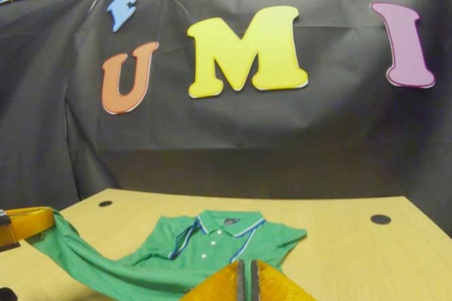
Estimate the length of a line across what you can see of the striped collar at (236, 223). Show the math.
True size ≈ 14.0 cm
Opposite edges: (199, 223), (259, 224)
Size in the image = sqrt((259 - 199)^2 + (224 - 223)^2) = 60 px
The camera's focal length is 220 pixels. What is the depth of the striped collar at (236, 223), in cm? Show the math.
Distance from the camera = focal length * true size / size in the image = 220 * 14.0 / 60 = 51.3 cm
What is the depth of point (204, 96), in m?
0.59
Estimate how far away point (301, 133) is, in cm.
53.9
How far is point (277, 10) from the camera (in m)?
0.49
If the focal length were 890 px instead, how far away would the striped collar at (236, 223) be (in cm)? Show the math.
Distance from the camera = focal length * true size / size in the image = 890 * 14.0 / 60 = 207.7 cm
